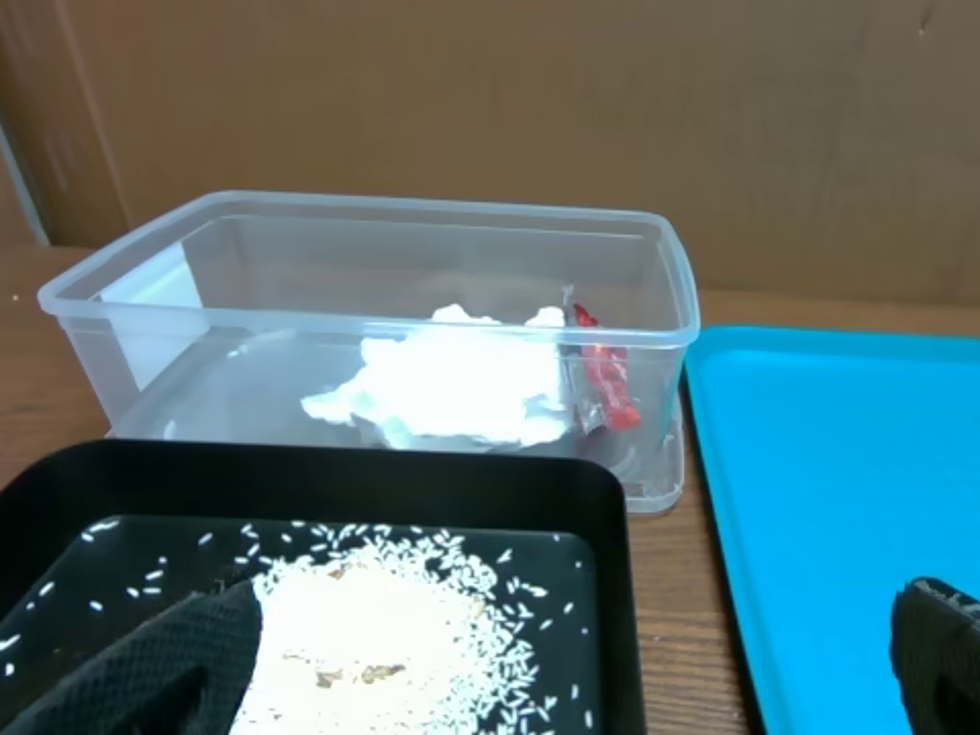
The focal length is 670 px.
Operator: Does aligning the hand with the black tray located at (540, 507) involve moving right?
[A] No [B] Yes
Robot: [A] No
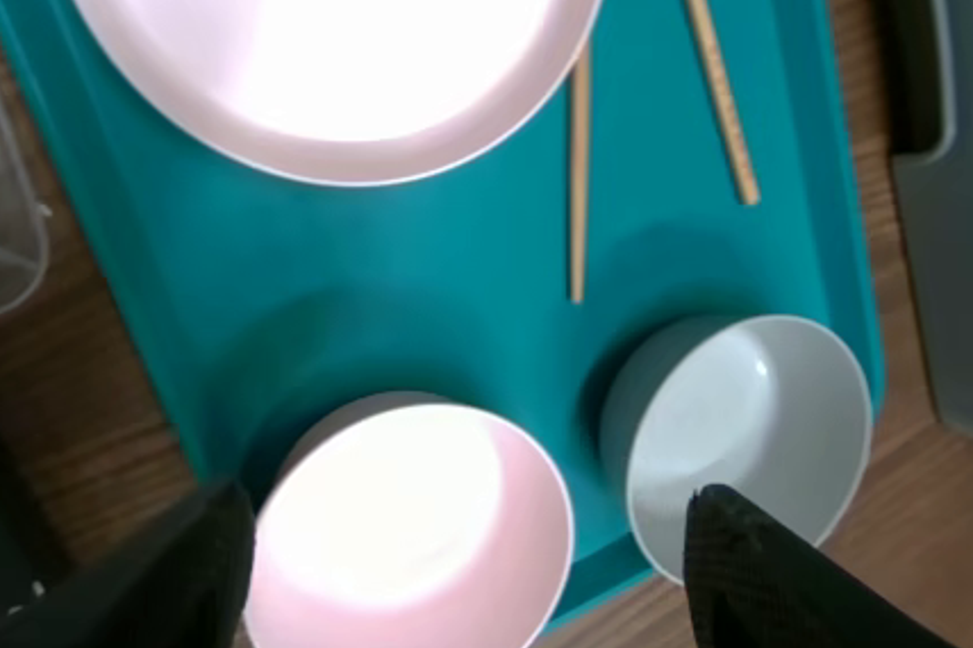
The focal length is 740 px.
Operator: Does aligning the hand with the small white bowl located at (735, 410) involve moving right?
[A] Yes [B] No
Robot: [A] Yes
